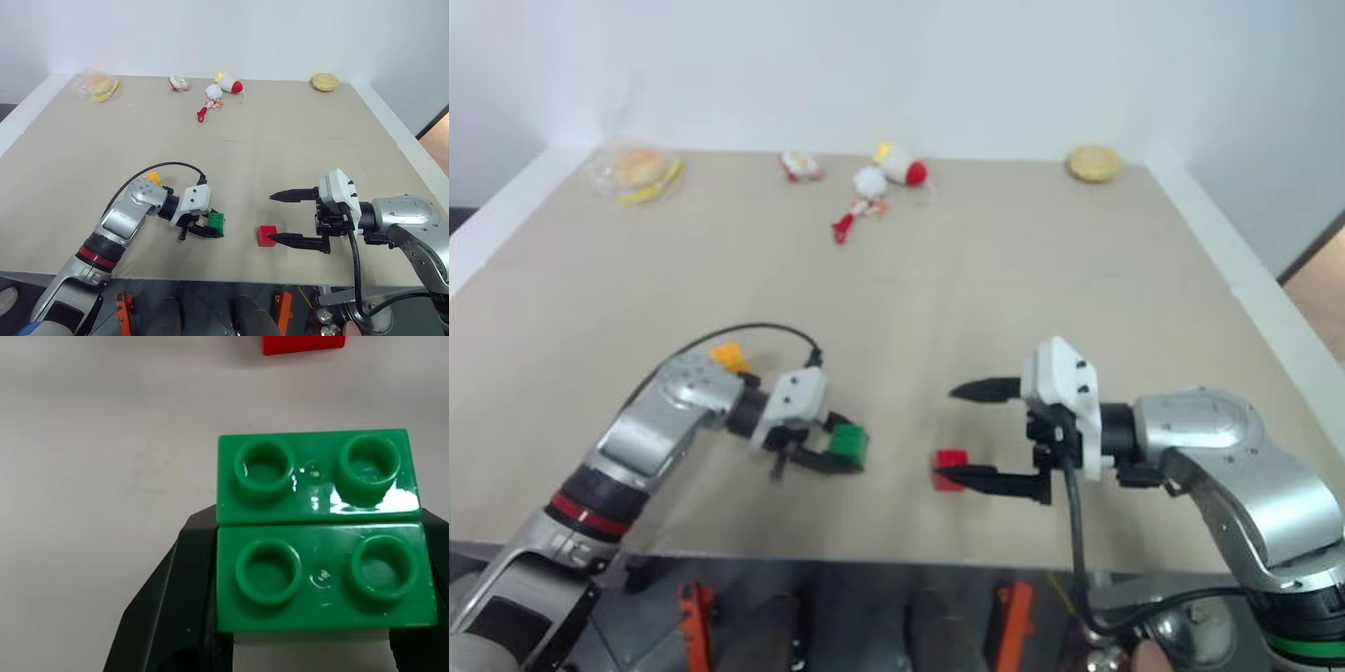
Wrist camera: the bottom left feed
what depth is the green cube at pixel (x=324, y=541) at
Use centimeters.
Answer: approx. 6.9cm
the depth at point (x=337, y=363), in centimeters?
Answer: approx. 14.6cm
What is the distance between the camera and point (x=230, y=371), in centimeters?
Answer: approx. 14.8cm
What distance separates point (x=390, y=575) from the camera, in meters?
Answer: approx. 0.066m
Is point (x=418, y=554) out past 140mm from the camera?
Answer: no
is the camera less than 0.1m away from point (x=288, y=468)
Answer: yes
